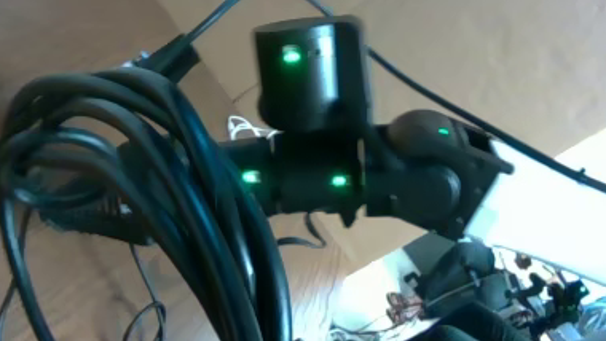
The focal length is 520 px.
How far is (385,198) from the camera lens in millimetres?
309

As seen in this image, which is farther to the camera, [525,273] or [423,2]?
[525,273]

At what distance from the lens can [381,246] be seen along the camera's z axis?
40.34 inches

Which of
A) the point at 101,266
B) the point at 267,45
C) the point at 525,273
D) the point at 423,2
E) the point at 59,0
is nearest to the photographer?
the point at 267,45

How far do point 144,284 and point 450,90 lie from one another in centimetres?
62.5

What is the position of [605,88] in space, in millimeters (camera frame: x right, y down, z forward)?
(488, -132, 866)

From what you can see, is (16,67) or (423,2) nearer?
(16,67)

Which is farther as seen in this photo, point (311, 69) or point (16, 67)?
point (16, 67)

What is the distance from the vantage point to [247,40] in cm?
95.4

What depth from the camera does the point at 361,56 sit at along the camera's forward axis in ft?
1.001

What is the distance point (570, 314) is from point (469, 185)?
2.162 meters

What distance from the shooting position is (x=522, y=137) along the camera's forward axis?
914 millimetres

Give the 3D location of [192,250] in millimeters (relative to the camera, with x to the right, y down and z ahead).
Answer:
(-18, 13, 82)

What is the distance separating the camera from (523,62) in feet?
2.880

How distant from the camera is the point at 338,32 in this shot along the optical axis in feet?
0.978

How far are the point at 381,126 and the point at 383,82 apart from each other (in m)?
0.605

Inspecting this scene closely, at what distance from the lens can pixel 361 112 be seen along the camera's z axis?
0.315 meters

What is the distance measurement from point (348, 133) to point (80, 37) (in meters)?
0.516

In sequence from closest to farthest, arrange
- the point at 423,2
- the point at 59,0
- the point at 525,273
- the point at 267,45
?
the point at 267,45
the point at 59,0
the point at 423,2
the point at 525,273

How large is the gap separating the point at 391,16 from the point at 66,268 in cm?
66.7

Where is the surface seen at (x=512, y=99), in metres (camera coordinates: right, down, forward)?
(0.353, -0.119, 0.898)

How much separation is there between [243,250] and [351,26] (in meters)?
0.239

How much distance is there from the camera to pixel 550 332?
7.081 ft
